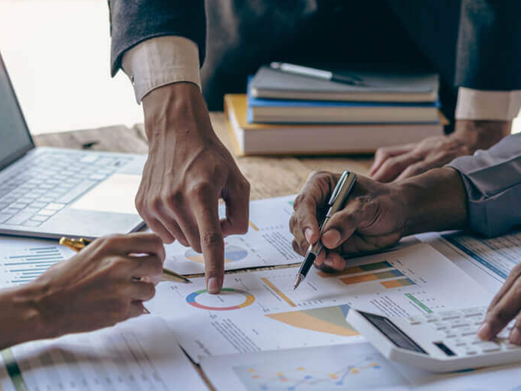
Length of the pen @ (85, 243) (longest side) in inches?
~4.9 in
Need the printed document @ (311, 304)'s length. [inches]
~11.1 in
Quick question, how long is the yellow book in inches?
~9.9 in
the depth at the laptop keyboard in inches?
~48.8 in
What's the depth of the printed document @ (311, 304) in this frame in inches?
~39.4 in
